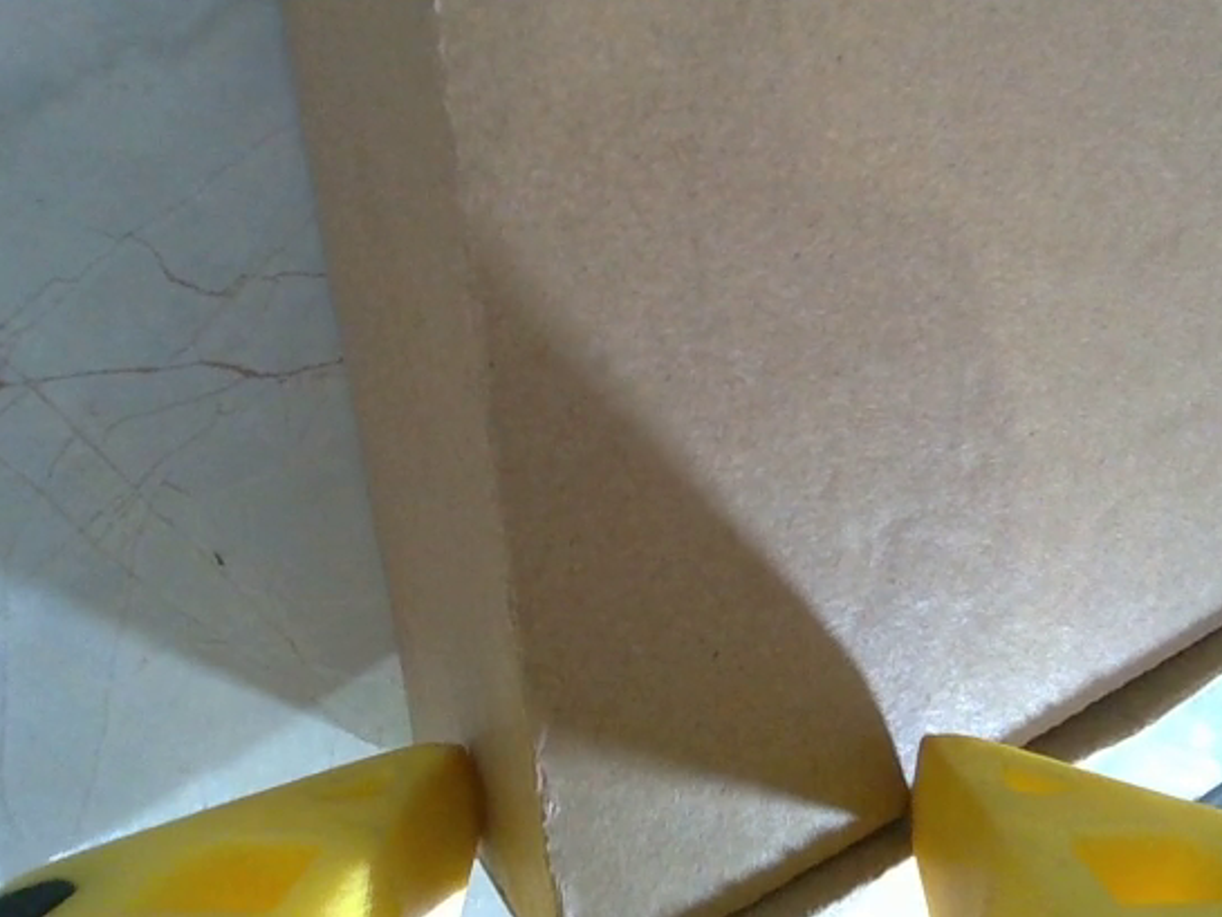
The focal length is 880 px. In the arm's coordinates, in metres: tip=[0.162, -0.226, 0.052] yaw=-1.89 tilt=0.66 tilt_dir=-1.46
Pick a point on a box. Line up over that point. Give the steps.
Box: pixel (871, 315)
Where the gripper would land: (689, 786)
Gap right in the image ≈ 0.014 m
Gap up in the image ≈ 0.049 m
Image right, in the arm's axes = (cos(yaw), sin(yaw)) = (cos(-1.89), sin(-1.89)) = (-0.314, -0.949)
Image up, in the arm's axes = (-sin(yaw), cos(yaw)) = (0.949, -0.314)
Move = gap right × image right + gap up × image up = 0.014 × (-0.314, -0.949) + 0.049 × (0.949, -0.314) = (0.042, -0.029) m
New position = tip + move = (0.162, -0.226) + (0.042, -0.029) = (0.204, -0.255) m
Length of the move = √(0.042² + (-0.029)²) = 0.051 m
Lined up before moving (within 0.02 m)? 0.051 ≥ 0.02, so no
